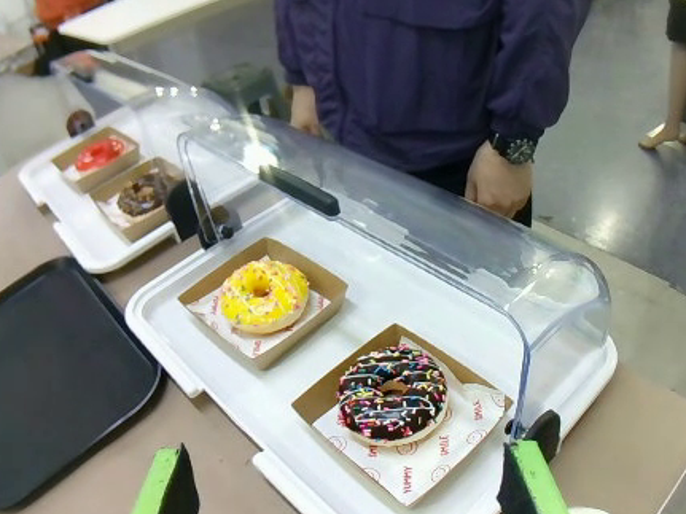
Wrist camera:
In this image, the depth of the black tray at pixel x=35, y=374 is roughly 60.1 cm.
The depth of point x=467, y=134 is 79.2 cm.
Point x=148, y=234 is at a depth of 76.4 cm.
